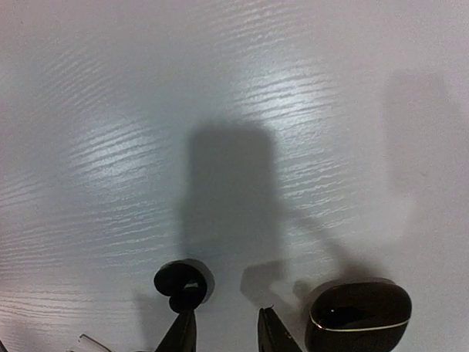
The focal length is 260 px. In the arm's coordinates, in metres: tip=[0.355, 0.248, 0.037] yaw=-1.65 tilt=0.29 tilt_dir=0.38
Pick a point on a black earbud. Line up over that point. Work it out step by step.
Black earbud: pixel (178, 279)
Where the gripper would land: (233, 284)
Error right in the picture ≈ -0.024 m
Error up in the picture ≈ 0.005 m
Picture right, in the arm's axes = (cos(yaw), sin(yaw)) = (cos(-1.65), sin(-1.65)) = (-0.079, -0.997)
Picture up, in the arm's axes = (-sin(yaw), cos(yaw)) = (0.997, -0.079)
Move = error right · picture right + error up · picture up = -0.024 · (-0.079, -0.997) + 0.005 · (0.997, -0.079) = (0.007, 0.024) m
Target = tip + move = (0.355, 0.248) + (0.007, 0.024) = (0.362, 0.272) m
Distance to move = √(0.007² + 0.024²) = 0.025 m
Already lined up (within 0.02 m)? 0.025 ≥ 0.02, so no
